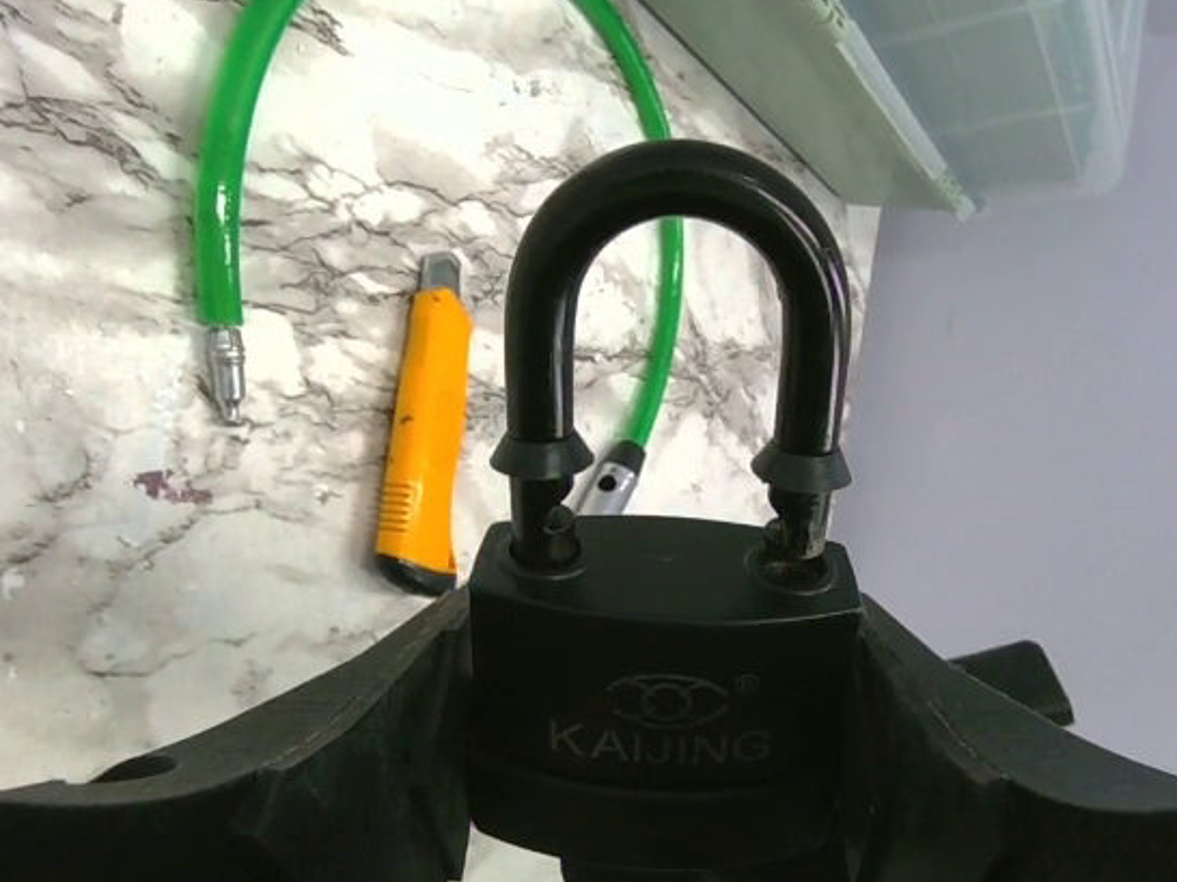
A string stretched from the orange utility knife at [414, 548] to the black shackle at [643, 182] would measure 27.2 cm.
